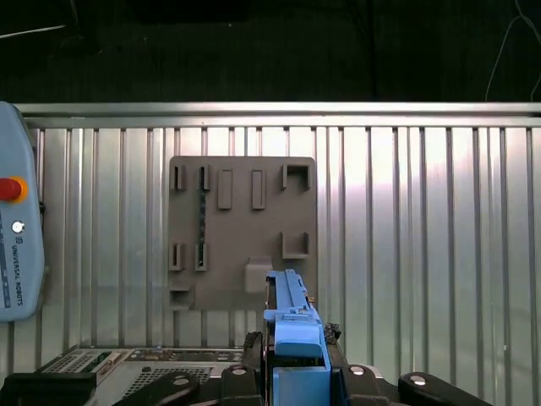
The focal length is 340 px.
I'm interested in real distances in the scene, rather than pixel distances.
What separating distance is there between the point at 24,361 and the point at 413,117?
66.4cm

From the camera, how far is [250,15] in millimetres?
1309

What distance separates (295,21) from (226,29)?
0.892 feet

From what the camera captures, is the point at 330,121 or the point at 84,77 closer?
the point at 330,121

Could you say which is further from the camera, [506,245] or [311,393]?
[506,245]

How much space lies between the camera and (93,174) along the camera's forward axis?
48.2cm

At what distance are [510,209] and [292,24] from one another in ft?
3.705

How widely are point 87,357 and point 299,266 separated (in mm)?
306

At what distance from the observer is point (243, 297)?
472 mm

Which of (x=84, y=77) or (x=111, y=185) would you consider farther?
(x=84, y=77)

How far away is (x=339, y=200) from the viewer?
19.03 inches

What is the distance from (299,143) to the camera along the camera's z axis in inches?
19.11

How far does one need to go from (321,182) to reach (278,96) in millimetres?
909

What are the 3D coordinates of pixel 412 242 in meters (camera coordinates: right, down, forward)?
(0.205, 0.051, 0.481)

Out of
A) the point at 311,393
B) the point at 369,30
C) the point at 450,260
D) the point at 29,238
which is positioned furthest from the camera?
the point at 369,30

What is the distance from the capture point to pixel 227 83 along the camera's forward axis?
1301 mm

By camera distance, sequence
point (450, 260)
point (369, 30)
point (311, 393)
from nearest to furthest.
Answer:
point (311, 393), point (450, 260), point (369, 30)

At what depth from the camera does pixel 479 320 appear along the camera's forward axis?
478 millimetres

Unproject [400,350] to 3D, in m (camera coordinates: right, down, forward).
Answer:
(0.186, 0.207, 0.477)

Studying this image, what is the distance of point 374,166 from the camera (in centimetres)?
48.5

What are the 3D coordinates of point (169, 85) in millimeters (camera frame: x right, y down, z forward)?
(-395, -472, 1299)

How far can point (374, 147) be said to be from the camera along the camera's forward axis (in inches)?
19.13

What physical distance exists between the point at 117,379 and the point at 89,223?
0.719ft
